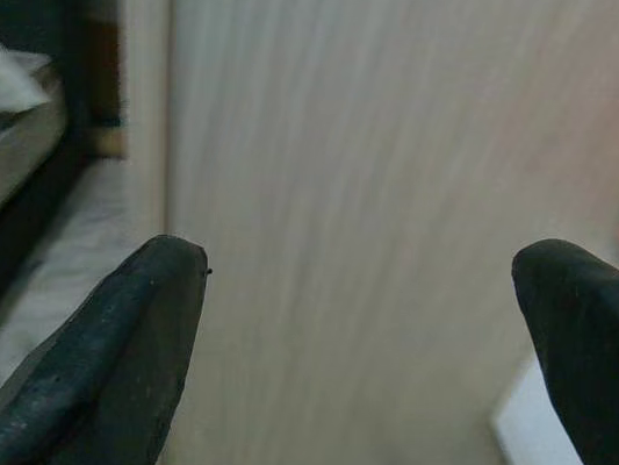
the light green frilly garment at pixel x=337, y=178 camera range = Not in this picture
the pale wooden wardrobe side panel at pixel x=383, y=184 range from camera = 8.2 inches
